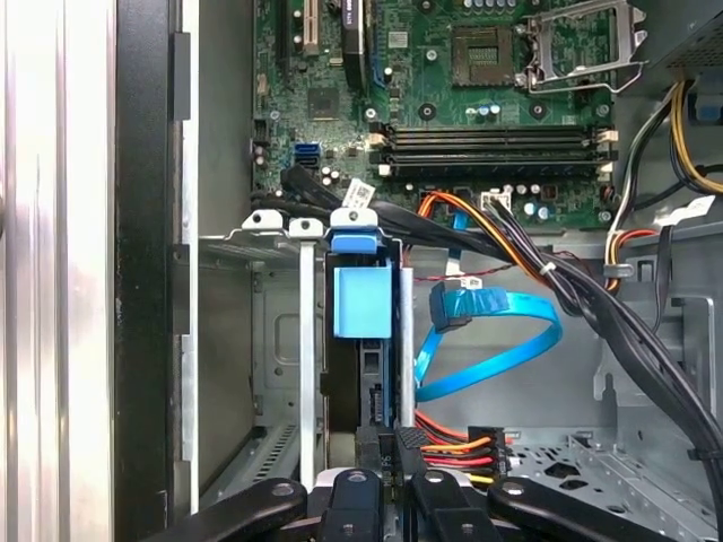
**Question:** What's the z-distance of the spot at pixel 612,503 from the camera?
**Answer:** 22.7 cm.

**Question:** Compute the depth of the spot at pixel 313,81 in camera coordinates.
**Answer:** 31.0 cm.

**Question:** Which one is more distant from the lens: the spot at pixel 354,132 or the spot at pixel 139,92?
**Answer:** The spot at pixel 354,132.

**Question:** Depth estimate for the spot at pixel 674,412, please.
**Answer:** 19.2 cm.

**Question:** does the spot at pixel 125,20 sit closer to the lens than the spot at pixel 703,361 does
(yes/no)
**Answer:** Yes.

**Question:** Not the pixel distance, the real one: how far is the spot at pixel 612,503 from the spot at pixel 125,20?
**Answer:** 30.2 cm.

**Question:** Estimate how far the spot at pixel 139,92 lies from the spot at pixel 703,361 in the physical scene.
**Answer:** 33.9 cm.

